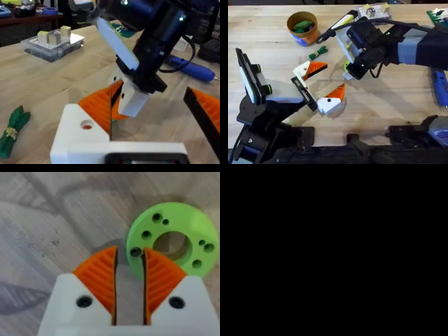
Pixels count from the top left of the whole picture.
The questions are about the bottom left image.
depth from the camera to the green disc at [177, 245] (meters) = 0.207
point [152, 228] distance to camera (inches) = 7.4
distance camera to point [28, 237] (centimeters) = 22.9
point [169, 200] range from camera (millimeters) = 204
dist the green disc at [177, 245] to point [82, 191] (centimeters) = 10.9
